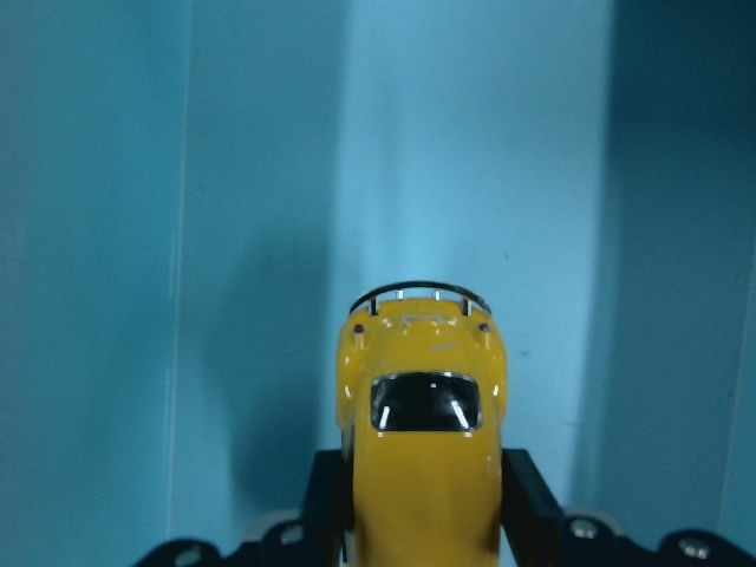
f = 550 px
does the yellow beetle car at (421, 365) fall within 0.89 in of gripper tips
no

